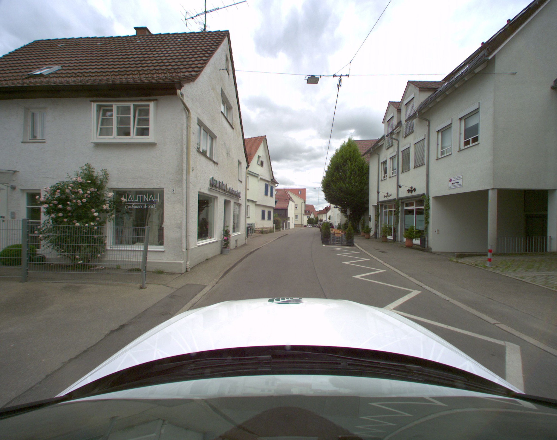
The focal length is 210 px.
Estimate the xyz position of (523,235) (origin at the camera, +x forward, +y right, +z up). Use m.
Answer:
(11.37, 13.13, -0.92)

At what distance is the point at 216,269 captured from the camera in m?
5.97

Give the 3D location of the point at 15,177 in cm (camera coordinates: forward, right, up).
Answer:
(601, -769, 117)

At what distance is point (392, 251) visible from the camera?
10.4 metres

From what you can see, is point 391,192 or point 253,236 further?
point 253,236

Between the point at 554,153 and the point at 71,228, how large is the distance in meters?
16.8

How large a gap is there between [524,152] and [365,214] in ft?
48.5

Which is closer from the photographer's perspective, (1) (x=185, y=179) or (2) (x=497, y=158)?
(1) (x=185, y=179)

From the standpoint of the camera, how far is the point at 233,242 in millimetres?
10242

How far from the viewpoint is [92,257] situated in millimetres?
5810

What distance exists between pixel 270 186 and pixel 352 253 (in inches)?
642

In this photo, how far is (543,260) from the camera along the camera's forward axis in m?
6.89

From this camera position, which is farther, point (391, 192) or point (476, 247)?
point (391, 192)

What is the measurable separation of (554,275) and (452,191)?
560 cm

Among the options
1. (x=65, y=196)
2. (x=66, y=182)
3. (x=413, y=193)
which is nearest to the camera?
(x=65, y=196)

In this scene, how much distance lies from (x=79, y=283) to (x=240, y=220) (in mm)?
7852

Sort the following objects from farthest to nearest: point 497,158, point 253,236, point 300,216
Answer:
1. point 300,216
2. point 253,236
3. point 497,158

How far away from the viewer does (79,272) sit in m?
5.27

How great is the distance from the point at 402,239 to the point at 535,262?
7623 millimetres

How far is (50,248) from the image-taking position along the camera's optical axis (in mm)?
5945

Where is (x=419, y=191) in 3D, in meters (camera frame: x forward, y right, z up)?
(12.47, 8.21, 1.64)

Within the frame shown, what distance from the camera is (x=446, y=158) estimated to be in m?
10.5

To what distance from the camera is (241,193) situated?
39.2ft
